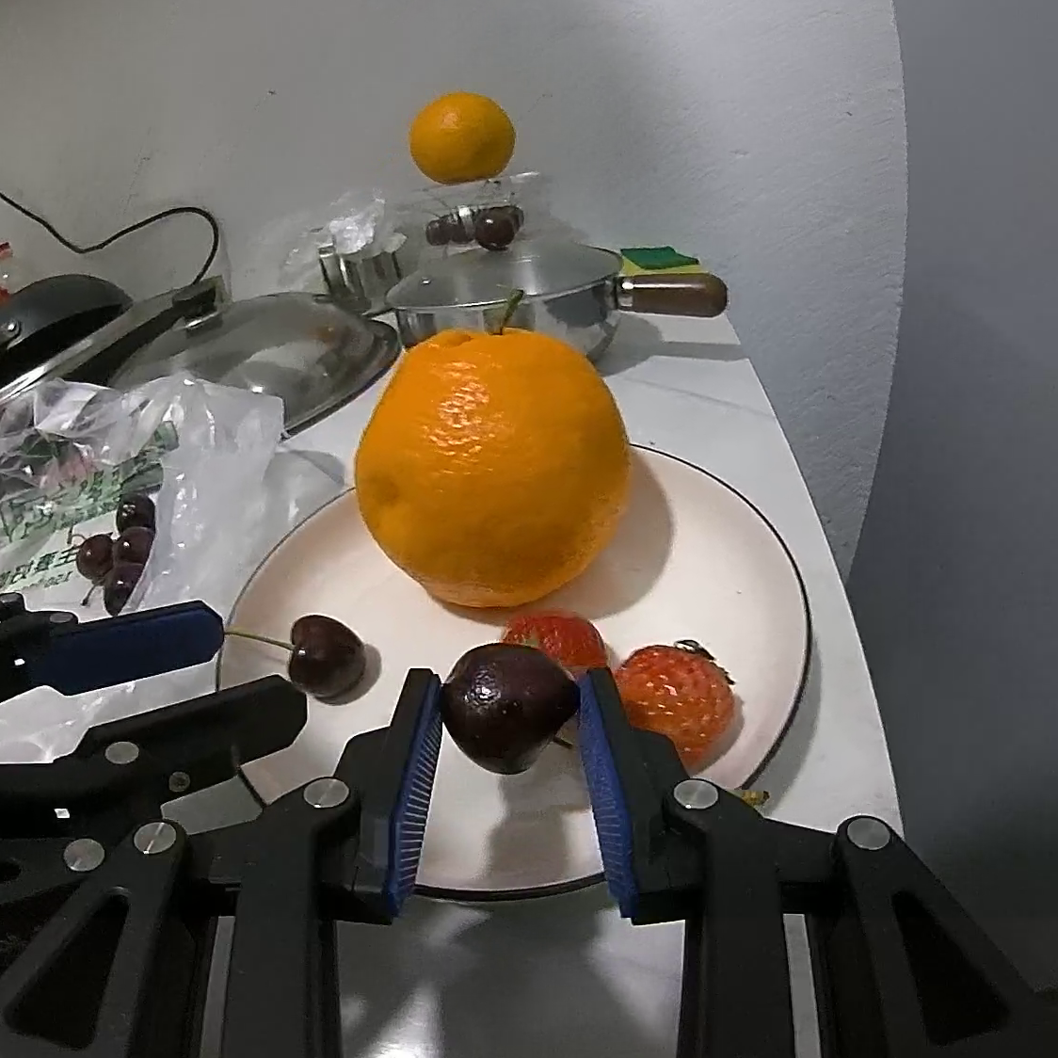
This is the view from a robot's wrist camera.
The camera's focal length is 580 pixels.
Question: To shift the view from the loose cherry at x=328, y=658 toward the dark cherry at x=506, y=707, should the camera pan right or left?
A: left
B: right
Answer: B

Question: With the gripper at the image centre, which of its sides is more likely to bump the loose cherry at x=328, y=658, right or left?
A: left
B: right
Answer: A

